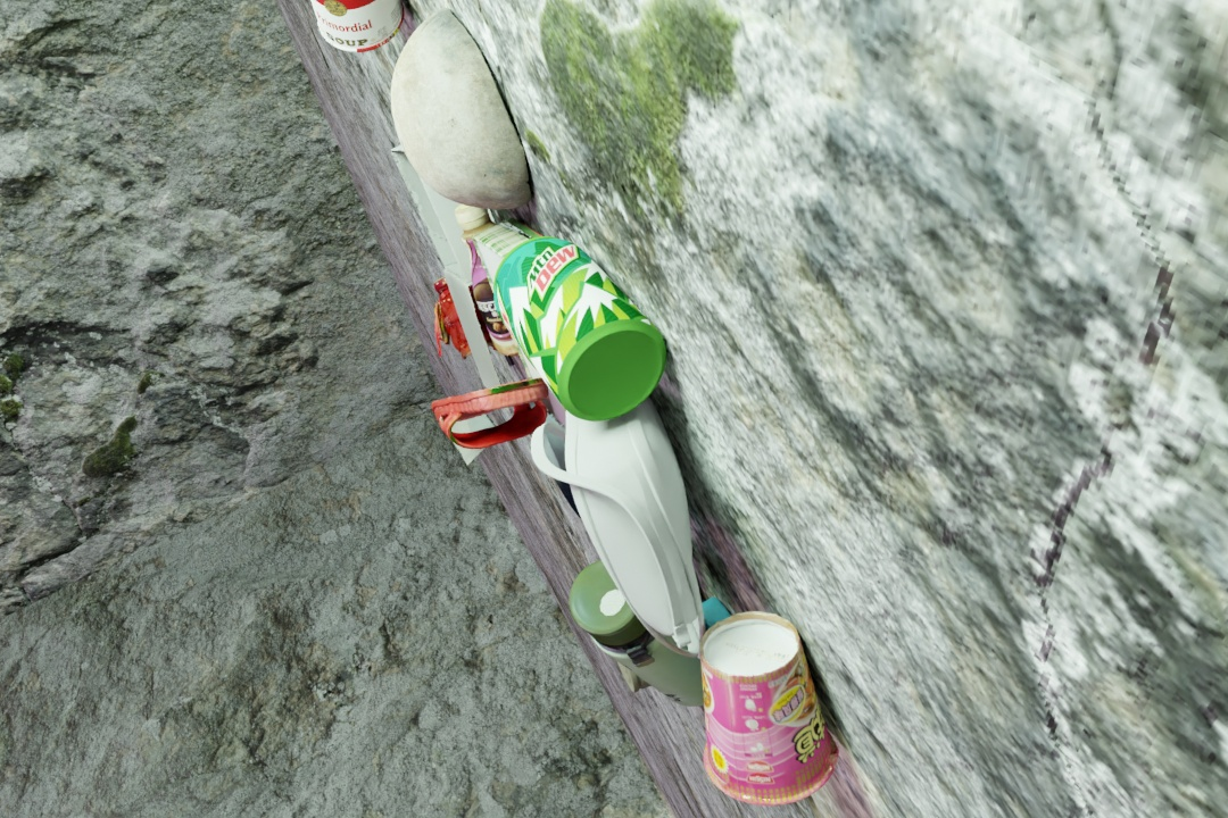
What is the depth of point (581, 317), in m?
0.72
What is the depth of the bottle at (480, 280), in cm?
108.8
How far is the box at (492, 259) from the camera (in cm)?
99.7
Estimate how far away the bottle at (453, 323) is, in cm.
136.2
